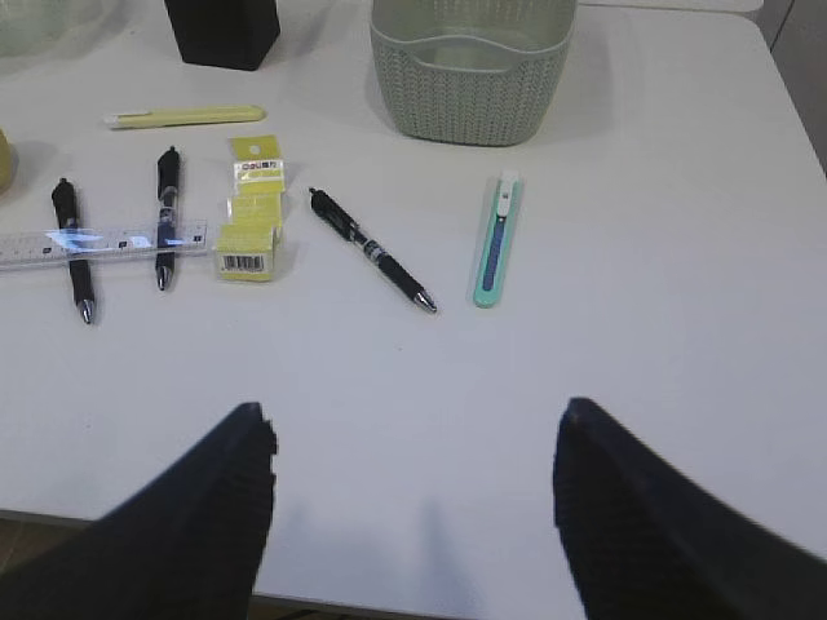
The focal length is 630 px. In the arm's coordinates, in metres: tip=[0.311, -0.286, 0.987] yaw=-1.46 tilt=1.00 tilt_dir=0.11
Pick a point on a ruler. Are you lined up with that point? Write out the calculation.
Ruler: at (44, 248)
Where the gripper would land if lowered vertically: (402, 590)
Gap right in the image ≈ -0.241 m
Gap up in the image ≈ 0.219 m
Image right, in the arm's axes = (cos(yaw), sin(yaw)) = (cos(-1.46), sin(-1.46)) = (0.111, -0.994)
Image up, in the arm's axes = (-sin(yaw), cos(yaw)) = (0.994, 0.111)
Move = gap right × image right + gap up × image up = -0.241 × (0.111, -0.994) + 0.219 × (0.994, 0.111) = (0.191, 0.264) m
Target = tip + move = (0.311, -0.286) + (0.191, 0.264) = (0.502, -0.022) m
Distance to move = √(0.191² + 0.264²) = 0.326 m
Lined up (within 0.02 m)? 0.326 ≥ 0.02, so no
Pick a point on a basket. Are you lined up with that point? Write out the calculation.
Basket: at (469, 70)
Where the gripper would land if lowered vertically: (402, 590)
Gap right in the image ≈ 0.050 m
Gap up in the image ≈ 0.326 m
Image right, in the arm's axes = (cos(yaw), sin(yaw)) = (cos(-1.46), sin(-1.46)) = (0.111, -0.994)
Image up, in the arm's axes = (-sin(yaw), cos(yaw)) = (0.994, 0.111)
Move = gap right × image right + gap up × image up = 0.050 × (0.111, -0.994) + 0.326 × (0.994, 0.111) = (0.330, -0.014) m
Target = tip + move = (0.311, -0.286) + (0.330, -0.014) = (0.641, -0.300) m
Distance to move = √(0.330² + (-0.014)²) = 0.330 m
Lined up (within 0.02 m)? 0.330 ≥ 0.02, so no
